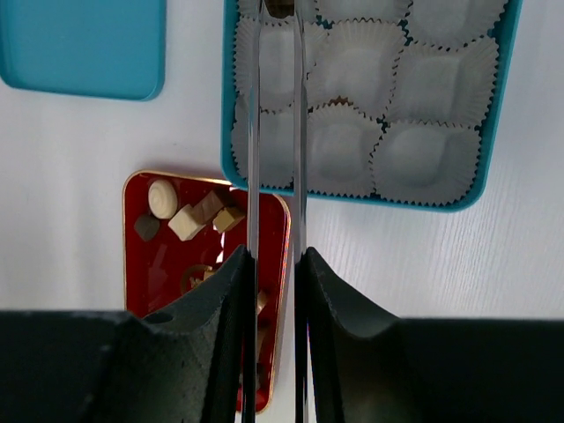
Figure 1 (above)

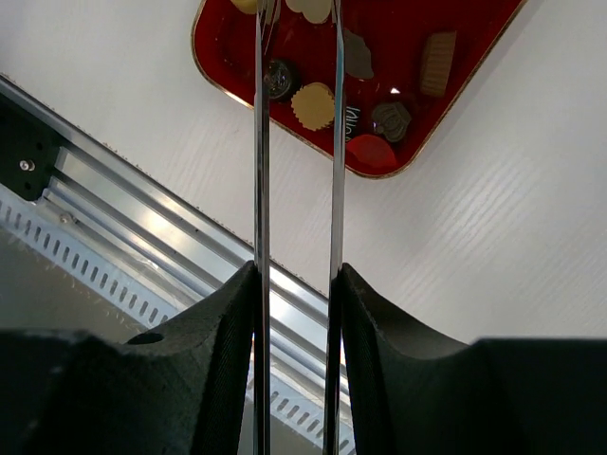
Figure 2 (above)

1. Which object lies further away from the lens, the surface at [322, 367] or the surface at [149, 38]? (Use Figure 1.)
It would be the surface at [149, 38].
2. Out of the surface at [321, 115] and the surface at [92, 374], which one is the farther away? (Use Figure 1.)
The surface at [321, 115] is more distant.
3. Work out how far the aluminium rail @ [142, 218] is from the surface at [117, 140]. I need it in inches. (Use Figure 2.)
~2.6 inches
